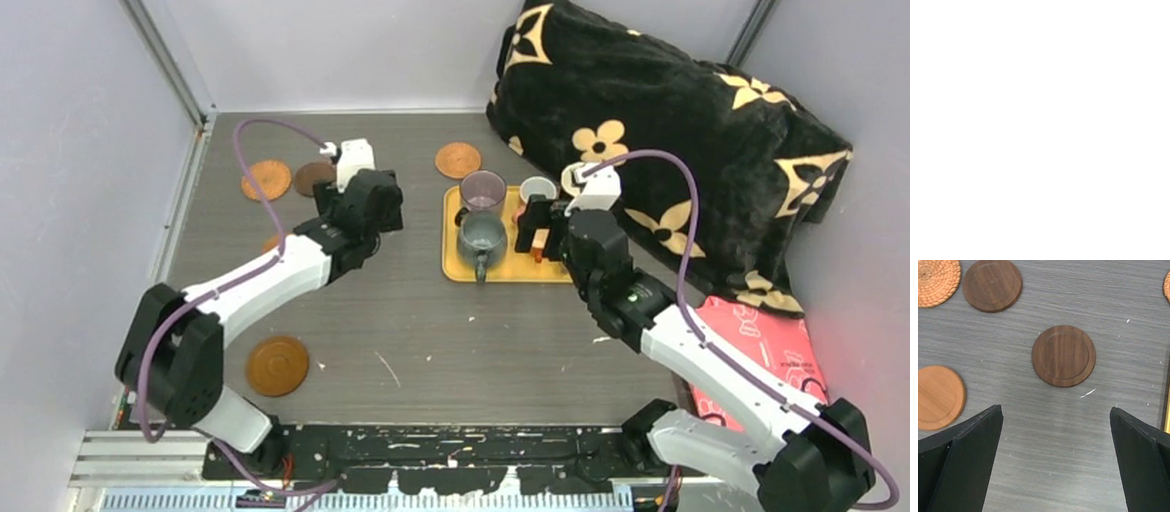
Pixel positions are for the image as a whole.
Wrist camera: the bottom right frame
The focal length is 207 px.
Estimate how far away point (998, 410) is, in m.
0.138
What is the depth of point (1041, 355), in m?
0.287
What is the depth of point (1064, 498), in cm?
26.3
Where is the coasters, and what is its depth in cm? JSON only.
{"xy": [1063, 355], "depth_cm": 28.7}
